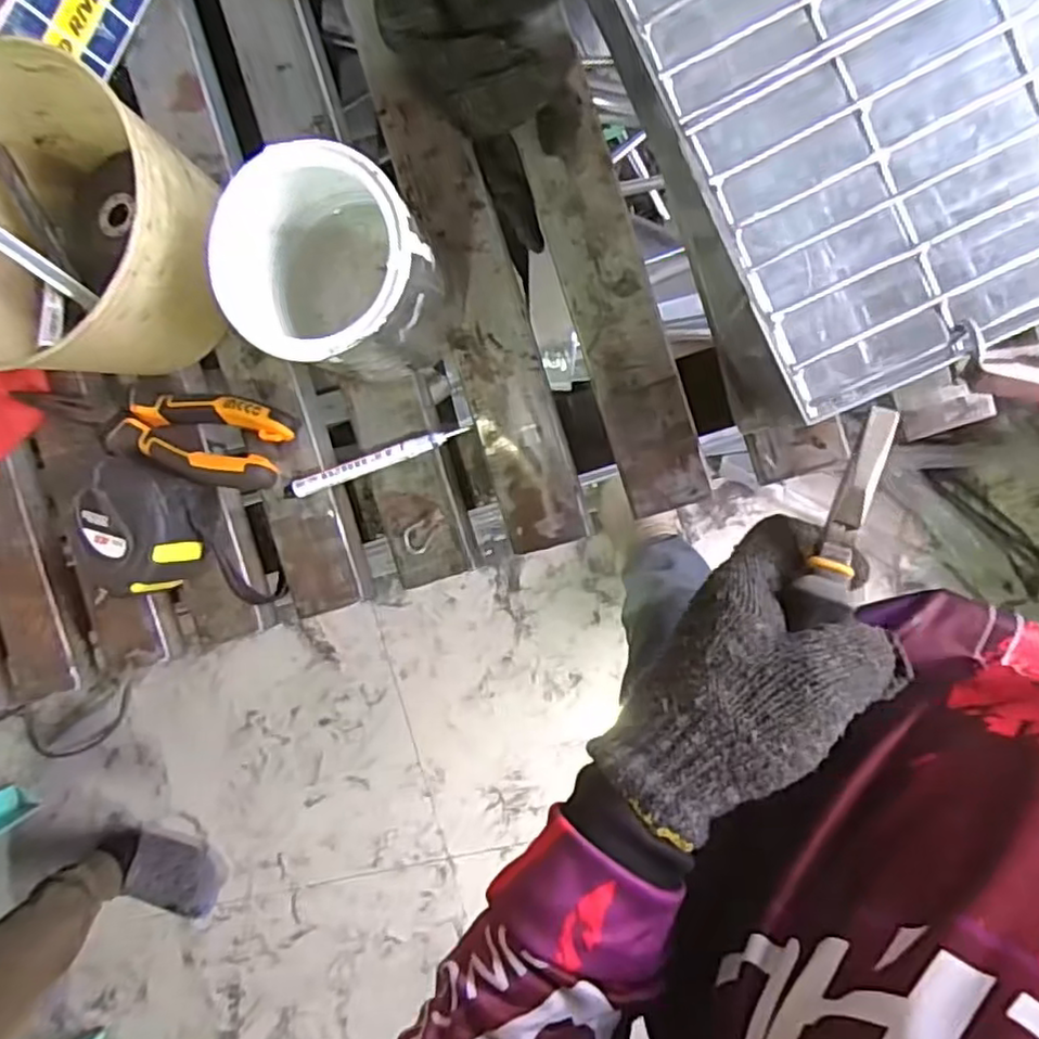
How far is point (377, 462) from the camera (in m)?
0.45
